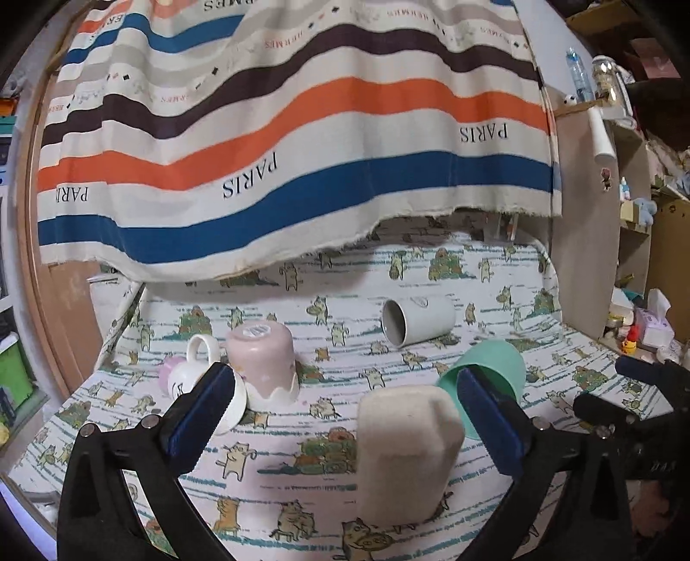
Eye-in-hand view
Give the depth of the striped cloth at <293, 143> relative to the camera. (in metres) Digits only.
0.337
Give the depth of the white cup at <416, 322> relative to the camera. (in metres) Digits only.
0.402
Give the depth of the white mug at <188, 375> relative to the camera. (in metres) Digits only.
0.232
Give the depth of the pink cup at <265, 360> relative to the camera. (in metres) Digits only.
0.273
